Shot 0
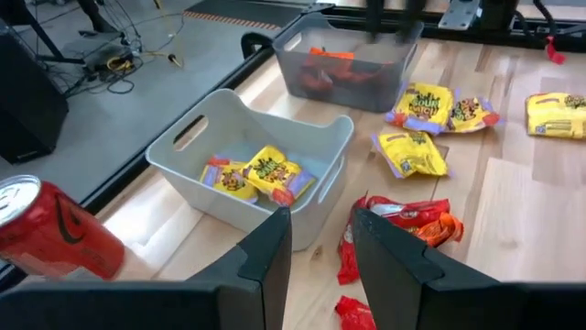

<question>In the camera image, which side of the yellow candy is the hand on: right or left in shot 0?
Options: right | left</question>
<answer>left</answer>
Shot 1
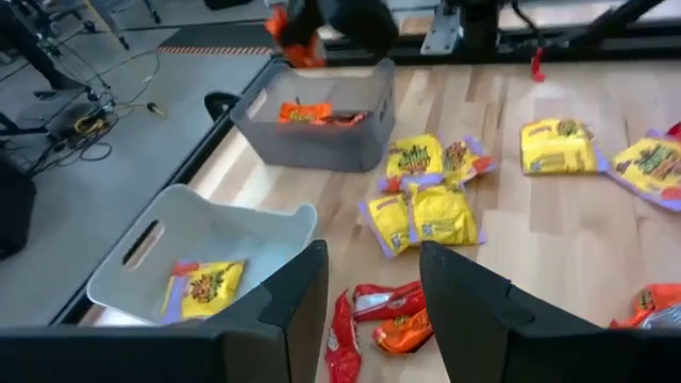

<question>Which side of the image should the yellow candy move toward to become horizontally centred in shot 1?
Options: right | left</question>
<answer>left</answer>
